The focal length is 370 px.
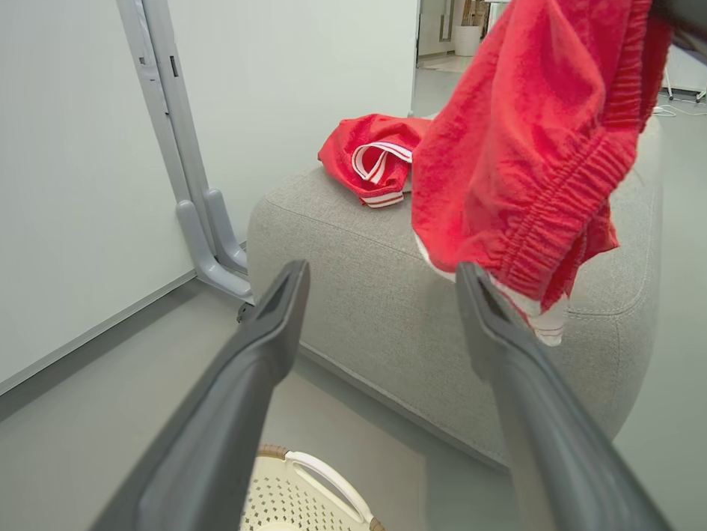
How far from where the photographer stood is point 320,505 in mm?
408

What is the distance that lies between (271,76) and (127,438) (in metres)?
0.759

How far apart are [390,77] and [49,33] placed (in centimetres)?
96.0

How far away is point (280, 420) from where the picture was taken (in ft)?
1.981

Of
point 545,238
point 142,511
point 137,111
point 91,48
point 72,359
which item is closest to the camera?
point 142,511

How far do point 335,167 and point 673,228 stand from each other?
116.6cm

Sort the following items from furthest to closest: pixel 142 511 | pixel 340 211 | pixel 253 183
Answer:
pixel 253 183 > pixel 340 211 > pixel 142 511

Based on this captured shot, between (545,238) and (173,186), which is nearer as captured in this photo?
(545,238)

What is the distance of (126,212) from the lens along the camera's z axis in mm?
666

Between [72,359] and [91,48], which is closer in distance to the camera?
[91,48]

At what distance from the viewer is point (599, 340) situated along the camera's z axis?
1.068 ft

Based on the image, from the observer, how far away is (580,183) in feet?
0.498

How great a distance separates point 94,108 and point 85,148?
6.4cm

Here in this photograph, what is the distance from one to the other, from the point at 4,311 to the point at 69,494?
0.287 meters

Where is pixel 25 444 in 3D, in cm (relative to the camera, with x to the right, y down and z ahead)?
(-51.6, 28.2, 58.0)

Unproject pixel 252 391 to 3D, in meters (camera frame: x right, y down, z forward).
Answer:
(-0.019, 0.024, 0.072)

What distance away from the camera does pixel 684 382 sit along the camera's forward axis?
625 millimetres

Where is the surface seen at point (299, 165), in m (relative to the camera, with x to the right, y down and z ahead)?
(-0.144, -0.272, 0.994)

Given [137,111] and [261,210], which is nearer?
[261,210]

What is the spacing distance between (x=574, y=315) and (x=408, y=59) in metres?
1.227

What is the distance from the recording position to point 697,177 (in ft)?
4.508

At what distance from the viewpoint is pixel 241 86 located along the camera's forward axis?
0.772 m

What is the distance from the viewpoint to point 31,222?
1.812 feet
